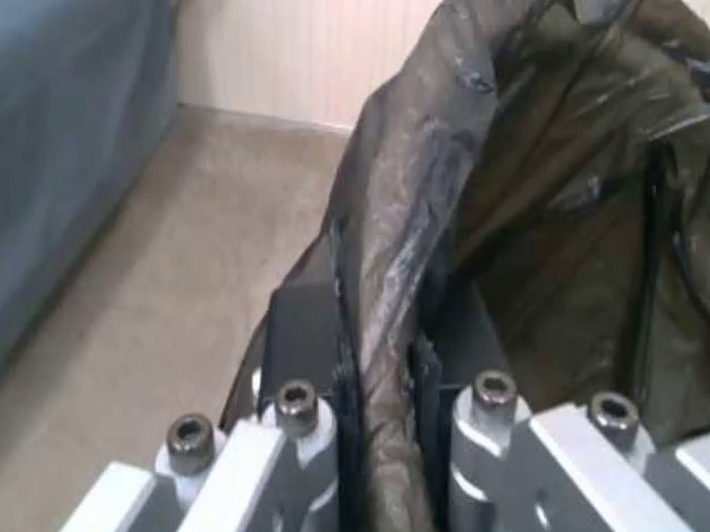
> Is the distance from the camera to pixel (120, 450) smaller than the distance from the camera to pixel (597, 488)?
No
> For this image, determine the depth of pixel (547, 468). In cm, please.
Around 8.4 centimetres.
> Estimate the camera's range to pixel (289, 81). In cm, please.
Roughly 103.2 centimetres.
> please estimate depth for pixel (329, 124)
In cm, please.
Depth: 106.9 centimetres.
